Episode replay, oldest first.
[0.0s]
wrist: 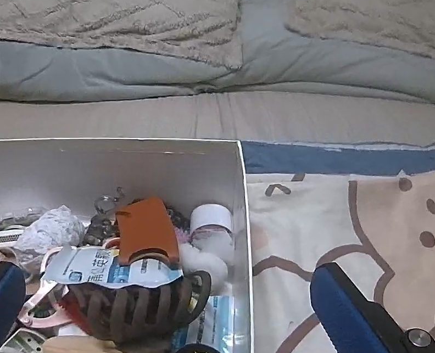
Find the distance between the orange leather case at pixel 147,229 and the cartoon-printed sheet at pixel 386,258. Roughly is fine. Around 10 inches, point to point.
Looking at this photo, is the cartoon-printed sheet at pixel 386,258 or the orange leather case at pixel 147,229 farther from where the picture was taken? The more distant is the cartoon-printed sheet.
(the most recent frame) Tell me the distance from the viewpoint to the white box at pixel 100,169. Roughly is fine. Approximately 13 inches.
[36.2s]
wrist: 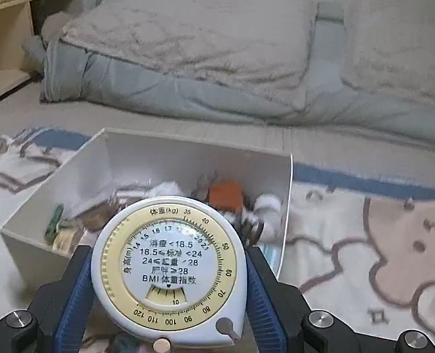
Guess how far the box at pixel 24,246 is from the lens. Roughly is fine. Depth: 13 inches.
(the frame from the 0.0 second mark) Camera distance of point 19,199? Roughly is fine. Roughly 14 inches.
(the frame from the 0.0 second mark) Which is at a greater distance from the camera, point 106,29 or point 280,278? Point 106,29 is the more distant one.
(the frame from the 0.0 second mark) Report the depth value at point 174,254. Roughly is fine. Somewhere near 9 inches.
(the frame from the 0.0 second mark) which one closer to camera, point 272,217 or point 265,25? Point 272,217, by the look of it.
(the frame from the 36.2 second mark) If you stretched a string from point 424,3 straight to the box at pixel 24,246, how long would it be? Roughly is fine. approx 54 inches
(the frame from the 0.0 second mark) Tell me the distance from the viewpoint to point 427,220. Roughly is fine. It's roughly 15 inches from the lens.
